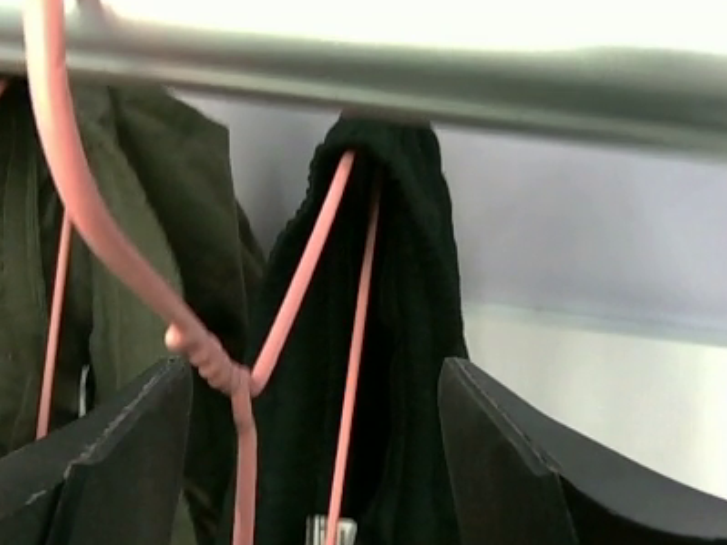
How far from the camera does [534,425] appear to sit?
105 mm

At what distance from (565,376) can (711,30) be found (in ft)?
1.898

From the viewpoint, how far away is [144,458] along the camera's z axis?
0.358 ft

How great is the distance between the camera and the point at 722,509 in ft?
0.243

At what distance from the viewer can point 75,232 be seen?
1.059 ft

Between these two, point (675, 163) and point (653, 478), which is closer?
point (653, 478)

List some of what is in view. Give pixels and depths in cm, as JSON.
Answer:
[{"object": "black shorts", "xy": [378, 440], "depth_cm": 27.3}]

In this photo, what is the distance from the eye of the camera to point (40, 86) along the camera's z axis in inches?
2.91

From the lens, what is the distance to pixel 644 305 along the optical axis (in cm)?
62.6

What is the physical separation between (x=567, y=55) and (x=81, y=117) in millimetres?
254

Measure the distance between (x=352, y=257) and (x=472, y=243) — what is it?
34.3 cm

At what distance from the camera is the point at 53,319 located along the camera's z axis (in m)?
0.303

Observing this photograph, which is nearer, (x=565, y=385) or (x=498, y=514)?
(x=498, y=514)

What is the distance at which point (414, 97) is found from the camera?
75mm

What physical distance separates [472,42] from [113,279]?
283 mm

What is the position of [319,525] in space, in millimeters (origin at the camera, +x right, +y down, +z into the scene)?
(-16, 91, 255)

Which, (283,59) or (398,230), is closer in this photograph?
(283,59)

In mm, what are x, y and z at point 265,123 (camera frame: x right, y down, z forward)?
(-73, -110, 525)
